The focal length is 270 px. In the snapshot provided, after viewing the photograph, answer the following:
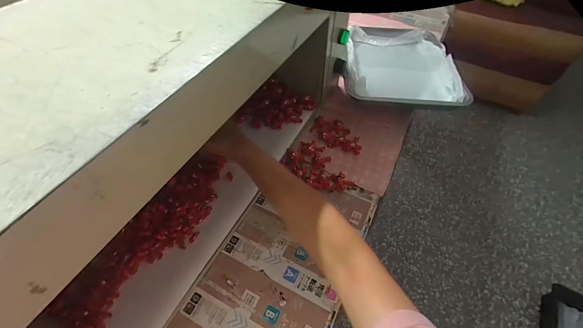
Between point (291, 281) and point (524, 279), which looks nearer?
point (291, 281)

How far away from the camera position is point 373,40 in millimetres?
770

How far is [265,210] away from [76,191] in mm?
311

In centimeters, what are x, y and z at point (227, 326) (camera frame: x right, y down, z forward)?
(-8.6, 21.9, 36.4)

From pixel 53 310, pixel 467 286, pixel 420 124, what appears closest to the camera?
pixel 53 310

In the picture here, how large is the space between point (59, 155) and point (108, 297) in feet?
0.93

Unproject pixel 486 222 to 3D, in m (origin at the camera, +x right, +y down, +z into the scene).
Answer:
(0.890, 0.266, 1.229)

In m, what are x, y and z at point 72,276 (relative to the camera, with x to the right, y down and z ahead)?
(-0.162, 0.084, 0.199)

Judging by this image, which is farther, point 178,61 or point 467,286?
point 467,286

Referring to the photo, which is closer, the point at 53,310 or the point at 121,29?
the point at 121,29

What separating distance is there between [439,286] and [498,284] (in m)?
0.23

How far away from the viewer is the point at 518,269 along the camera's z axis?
1.10 metres

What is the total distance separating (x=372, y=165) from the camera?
52.2 cm

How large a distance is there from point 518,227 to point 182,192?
4.721 feet

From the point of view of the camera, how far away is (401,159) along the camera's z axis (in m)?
1.44

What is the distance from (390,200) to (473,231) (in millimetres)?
368

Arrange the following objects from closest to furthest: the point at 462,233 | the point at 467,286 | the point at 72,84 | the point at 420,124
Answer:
the point at 72,84 < the point at 467,286 < the point at 462,233 < the point at 420,124

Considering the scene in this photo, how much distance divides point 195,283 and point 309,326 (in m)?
0.17

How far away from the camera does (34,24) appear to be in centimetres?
28.6

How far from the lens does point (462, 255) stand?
1118mm

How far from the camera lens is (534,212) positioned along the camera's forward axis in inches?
50.66

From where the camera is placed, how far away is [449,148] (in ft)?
4.86

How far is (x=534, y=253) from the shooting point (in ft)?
3.77
